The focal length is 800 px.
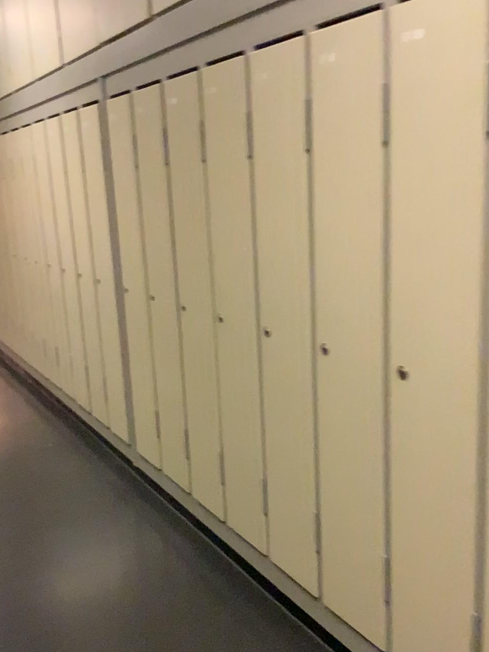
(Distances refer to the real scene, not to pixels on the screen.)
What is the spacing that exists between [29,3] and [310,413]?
119 inches

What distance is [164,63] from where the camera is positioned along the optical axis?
9.50 ft

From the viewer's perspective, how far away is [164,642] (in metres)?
2.46

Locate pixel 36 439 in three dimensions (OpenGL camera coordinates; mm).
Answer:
(-1181, -644, -4463)

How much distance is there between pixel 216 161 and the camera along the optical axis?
102 inches

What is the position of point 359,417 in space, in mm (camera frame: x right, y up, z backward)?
(296, -235, -2070)

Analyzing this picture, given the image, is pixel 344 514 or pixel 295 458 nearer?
pixel 344 514

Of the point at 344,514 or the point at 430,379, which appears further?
the point at 344,514

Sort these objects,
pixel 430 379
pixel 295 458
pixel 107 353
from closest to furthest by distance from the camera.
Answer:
1. pixel 430 379
2. pixel 295 458
3. pixel 107 353

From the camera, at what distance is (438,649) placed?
1886 mm

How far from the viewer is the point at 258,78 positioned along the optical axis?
7.61ft

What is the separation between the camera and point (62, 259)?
4.35 metres

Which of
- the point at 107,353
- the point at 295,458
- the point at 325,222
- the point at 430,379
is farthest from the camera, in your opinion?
the point at 107,353

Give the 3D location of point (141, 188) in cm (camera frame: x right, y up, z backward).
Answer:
(-41, 55, -323)

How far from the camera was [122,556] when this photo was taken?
305 cm

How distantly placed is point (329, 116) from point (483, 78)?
0.49 m

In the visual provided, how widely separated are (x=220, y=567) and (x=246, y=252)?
1.21 metres

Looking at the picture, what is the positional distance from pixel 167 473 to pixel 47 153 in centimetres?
204

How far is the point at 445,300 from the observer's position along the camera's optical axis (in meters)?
1.73

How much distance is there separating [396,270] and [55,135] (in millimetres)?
2963

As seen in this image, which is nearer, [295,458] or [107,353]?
[295,458]

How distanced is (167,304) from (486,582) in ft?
5.85

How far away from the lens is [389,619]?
6.73 ft
